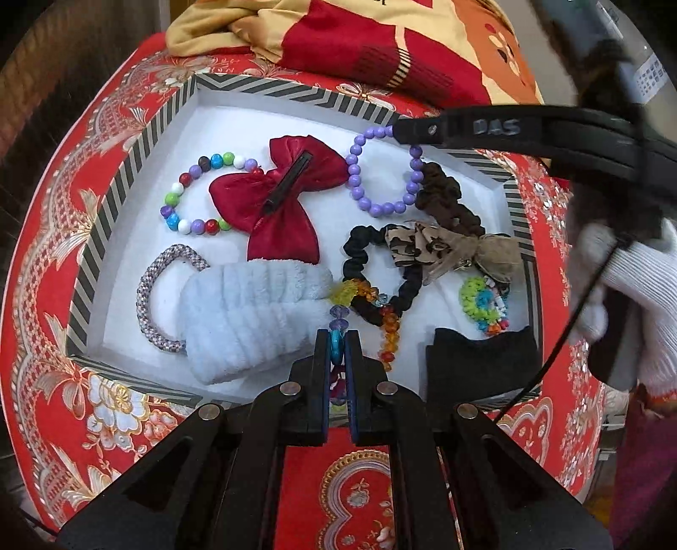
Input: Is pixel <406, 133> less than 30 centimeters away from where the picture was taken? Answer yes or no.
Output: yes
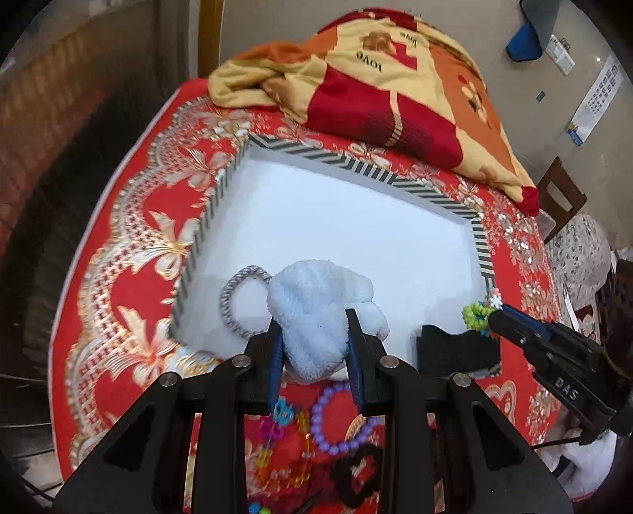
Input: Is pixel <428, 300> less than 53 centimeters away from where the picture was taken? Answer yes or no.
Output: yes
